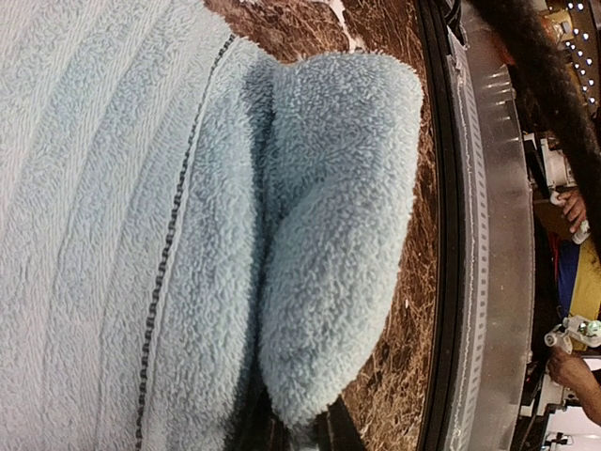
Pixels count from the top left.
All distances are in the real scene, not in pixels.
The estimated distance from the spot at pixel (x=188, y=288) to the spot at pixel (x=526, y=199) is 66 centimeters.
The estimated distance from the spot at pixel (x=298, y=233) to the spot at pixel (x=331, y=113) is 4 centimeters.
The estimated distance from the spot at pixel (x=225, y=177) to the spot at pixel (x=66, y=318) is 6 centimeters.
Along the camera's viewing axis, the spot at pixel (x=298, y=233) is 8 centimeters out.
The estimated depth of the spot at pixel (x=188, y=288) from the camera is 8 centimeters.
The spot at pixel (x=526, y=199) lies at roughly 52 centimeters from the camera.
